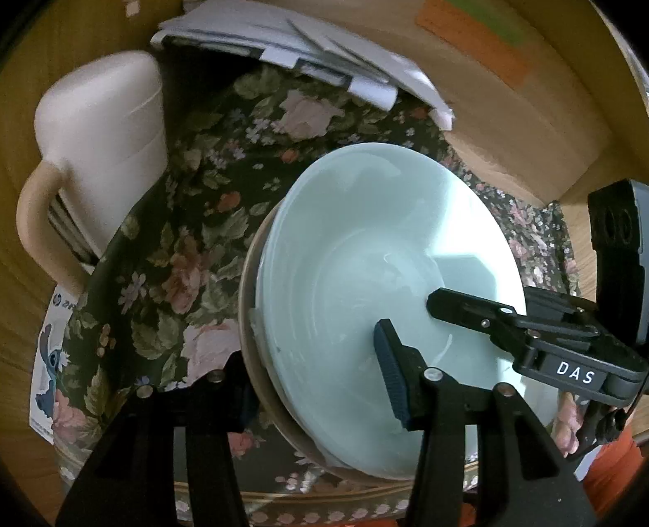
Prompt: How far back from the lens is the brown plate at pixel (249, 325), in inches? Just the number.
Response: 3.2

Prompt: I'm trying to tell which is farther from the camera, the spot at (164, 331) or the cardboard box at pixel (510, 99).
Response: cardboard box at pixel (510, 99)

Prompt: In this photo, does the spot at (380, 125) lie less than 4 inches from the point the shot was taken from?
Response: No

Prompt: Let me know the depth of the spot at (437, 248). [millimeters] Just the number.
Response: 148

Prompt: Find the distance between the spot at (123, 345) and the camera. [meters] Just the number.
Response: 0.113

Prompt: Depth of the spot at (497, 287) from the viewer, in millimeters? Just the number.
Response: 129

